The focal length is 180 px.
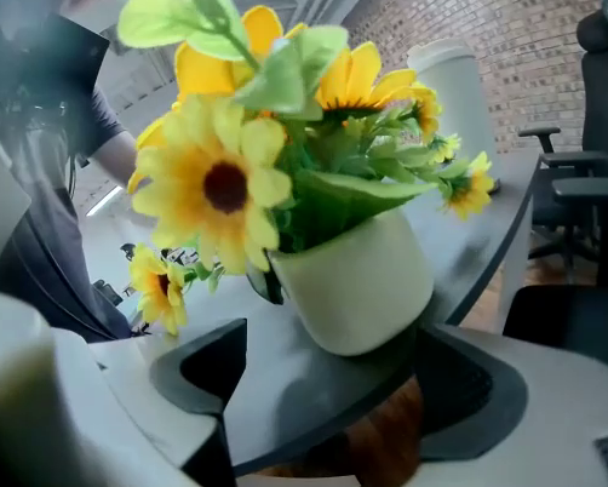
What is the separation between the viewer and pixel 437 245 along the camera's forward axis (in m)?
0.15

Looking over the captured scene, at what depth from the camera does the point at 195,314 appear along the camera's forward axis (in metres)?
0.31

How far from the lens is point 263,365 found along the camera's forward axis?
5.74 inches

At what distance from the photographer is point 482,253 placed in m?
0.11

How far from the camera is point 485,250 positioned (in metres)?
0.11

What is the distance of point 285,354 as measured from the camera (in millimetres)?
146

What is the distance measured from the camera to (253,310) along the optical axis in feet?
0.76

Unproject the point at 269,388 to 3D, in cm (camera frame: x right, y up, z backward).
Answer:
(-2.9, -11.1, -12.2)

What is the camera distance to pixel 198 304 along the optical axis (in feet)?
1.14

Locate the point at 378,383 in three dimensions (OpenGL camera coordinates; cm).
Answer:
(4.1, -8.4, -8.9)

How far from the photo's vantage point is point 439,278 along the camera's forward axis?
0.12 metres
